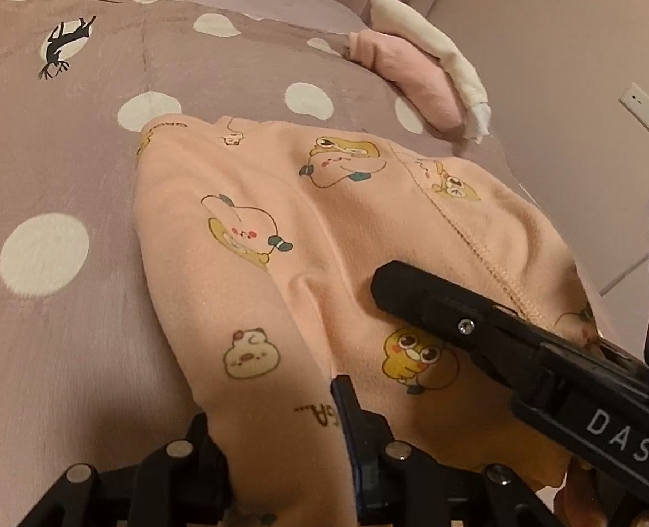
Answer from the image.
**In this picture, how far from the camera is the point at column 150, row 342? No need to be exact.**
0.16 m

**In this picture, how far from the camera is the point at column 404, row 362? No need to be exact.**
0.12 m

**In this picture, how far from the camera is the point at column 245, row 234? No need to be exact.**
0.13 m

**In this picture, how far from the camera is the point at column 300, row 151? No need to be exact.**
0.16 m

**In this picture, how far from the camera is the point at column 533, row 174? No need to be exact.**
0.94 m

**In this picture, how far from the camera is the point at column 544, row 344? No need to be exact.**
0.07 m

